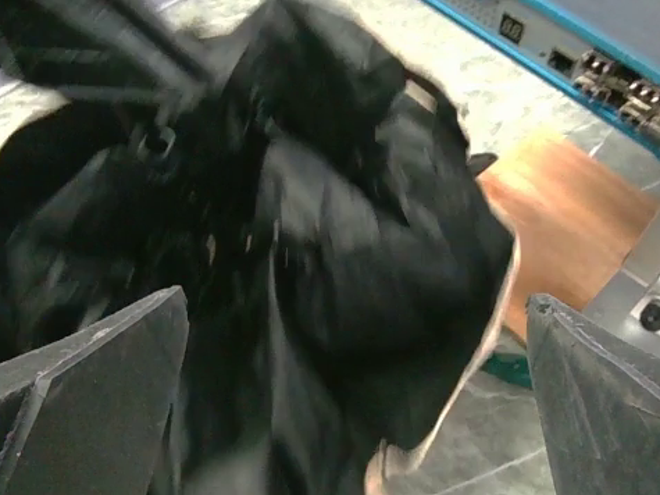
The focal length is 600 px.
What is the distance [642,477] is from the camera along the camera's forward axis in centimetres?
7.9

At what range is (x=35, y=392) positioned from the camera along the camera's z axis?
0.292 ft

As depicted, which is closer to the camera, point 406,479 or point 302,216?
point 302,216

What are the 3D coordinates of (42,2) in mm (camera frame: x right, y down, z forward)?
(-113, -97, 243)

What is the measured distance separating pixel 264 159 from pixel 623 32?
0.200 meters

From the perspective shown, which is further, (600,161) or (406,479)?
(600,161)

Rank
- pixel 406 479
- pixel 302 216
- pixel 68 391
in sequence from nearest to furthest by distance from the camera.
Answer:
pixel 68 391
pixel 302 216
pixel 406 479

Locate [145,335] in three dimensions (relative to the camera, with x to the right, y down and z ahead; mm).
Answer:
(-37, 18, 126)

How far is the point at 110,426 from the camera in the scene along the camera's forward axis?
11.1 cm

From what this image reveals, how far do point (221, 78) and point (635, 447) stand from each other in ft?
0.896

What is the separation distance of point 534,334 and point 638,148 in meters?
0.619

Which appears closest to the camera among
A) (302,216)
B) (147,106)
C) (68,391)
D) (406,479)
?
(68,391)

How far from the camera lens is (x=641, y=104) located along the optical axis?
28.6 centimetres

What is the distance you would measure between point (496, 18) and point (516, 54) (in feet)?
0.077

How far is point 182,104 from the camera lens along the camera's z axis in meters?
0.290

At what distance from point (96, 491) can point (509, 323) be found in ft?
1.602

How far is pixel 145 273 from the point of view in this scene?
1.203ft

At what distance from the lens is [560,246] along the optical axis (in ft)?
1.917

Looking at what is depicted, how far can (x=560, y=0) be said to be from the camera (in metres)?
0.306

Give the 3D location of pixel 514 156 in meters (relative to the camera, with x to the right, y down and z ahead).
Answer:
(0.204, -0.100, 0.648)

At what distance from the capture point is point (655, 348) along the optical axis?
51.9 centimetres

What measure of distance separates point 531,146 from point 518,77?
0.122 m

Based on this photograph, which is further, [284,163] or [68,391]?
[284,163]
